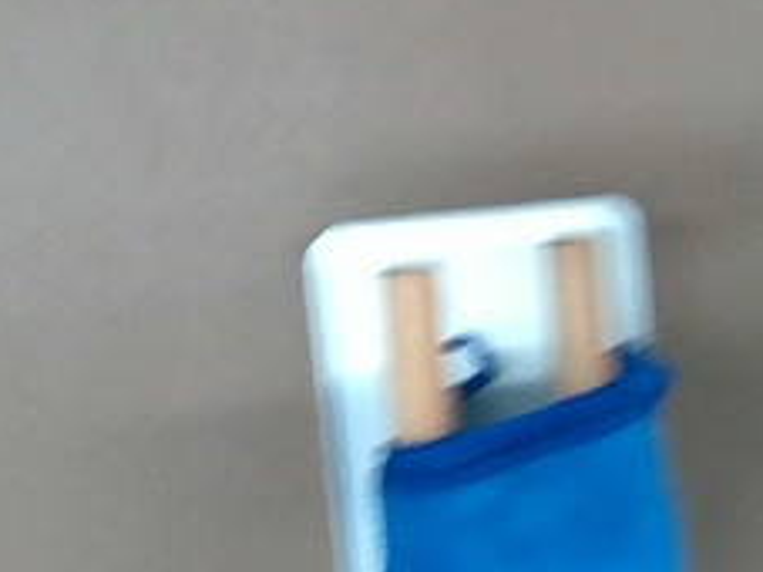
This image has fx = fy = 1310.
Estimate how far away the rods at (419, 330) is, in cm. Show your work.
Actual size ≈ 3.9 cm
Edge pixels: (416, 270), (426, 438)
Size in the image = √((426 − 416)² + (438 − 270)²) = 168 px
Distance = focal length × actual size / size in the image = 1310 × 3.9 / 168 = 30.4 cm
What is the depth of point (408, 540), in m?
0.297
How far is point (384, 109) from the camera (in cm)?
42.7
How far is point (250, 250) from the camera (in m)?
0.433
